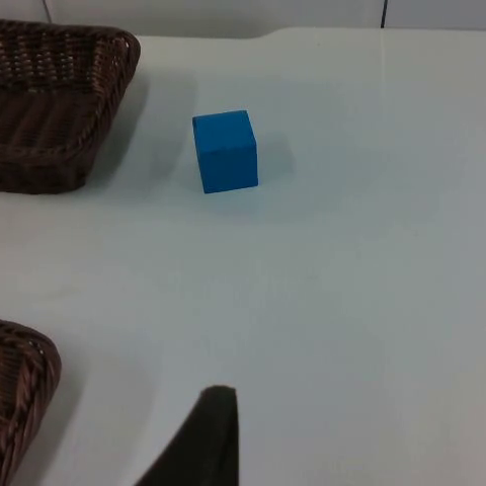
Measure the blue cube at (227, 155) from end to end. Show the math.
Real size ≈ 6.6 cm
Edges: (221, 114), (232, 189)
Apparent size = sqrt((232 - 221)^2 + (189 - 114)^2) = 76 px
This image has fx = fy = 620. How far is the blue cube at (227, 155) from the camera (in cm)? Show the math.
Depth = focal length * real size / apparent size = 620 * 6.6 / 76 = 53.8 cm
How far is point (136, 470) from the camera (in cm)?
38.9
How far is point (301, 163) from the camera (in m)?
0.572
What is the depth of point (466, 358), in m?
0.436
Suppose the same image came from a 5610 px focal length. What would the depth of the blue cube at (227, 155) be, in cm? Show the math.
Depth = focal length * real size / apparent size = 5610 * 6.6 / 76 = 487.2 cm
